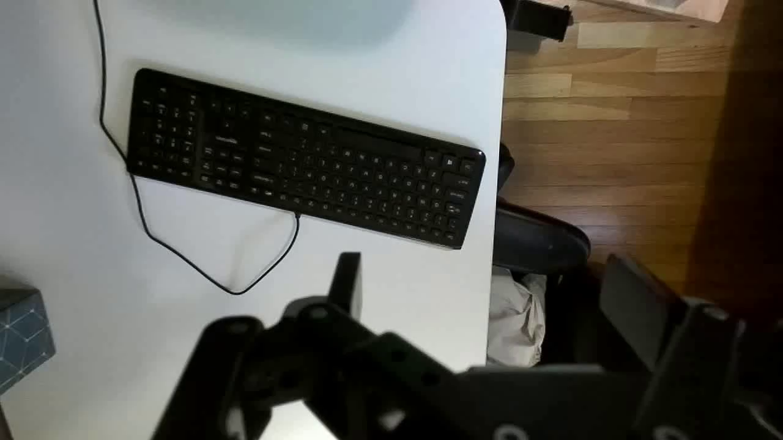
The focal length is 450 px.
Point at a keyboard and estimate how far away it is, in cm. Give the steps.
Pixel: (229, 142)
Edge pixels: (130, 119), (474, 202)
Span in the image = √((474 − 130)² + (202 − 119)²) = 354 px
Real span ≈ 44.9 cm
Depth = focal length × real span / span in the image = 450 × 44.9 / 354 = 57.1 cm
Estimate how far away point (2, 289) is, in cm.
66.1
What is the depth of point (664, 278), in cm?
138.1
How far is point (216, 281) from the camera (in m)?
0.66
